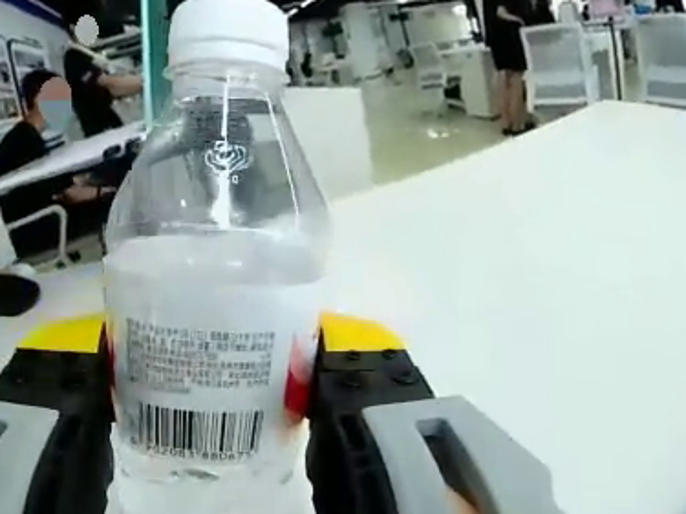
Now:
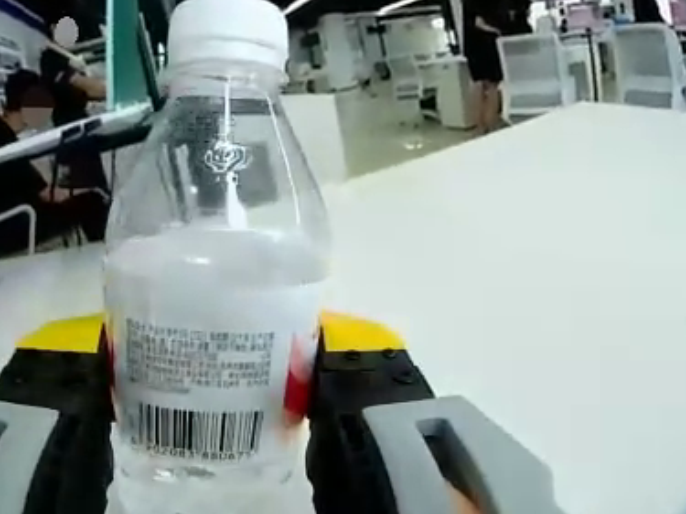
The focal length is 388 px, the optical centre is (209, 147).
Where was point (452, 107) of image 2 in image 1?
[476, 95]
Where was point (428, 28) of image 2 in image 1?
[450, 15]
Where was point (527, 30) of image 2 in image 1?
[550, 19]
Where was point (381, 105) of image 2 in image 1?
[405, 93]
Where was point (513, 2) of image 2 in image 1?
out of view
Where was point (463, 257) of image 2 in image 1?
[490, 273]
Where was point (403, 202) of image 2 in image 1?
[433, 212]
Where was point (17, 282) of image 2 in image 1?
[59, 296]
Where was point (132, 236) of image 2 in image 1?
moved
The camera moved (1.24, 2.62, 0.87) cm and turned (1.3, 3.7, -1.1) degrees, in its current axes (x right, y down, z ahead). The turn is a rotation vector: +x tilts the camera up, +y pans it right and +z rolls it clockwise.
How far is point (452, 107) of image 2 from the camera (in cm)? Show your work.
In image 1: (476, 95)
Lens distortion: too large to triangulate
Depth by eye ~ 342.9 cm
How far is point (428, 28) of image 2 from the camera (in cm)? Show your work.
In image 1: (450, 15)
Lens distortion: too large to triangulate
Depth by eye ~ 442.5 cm
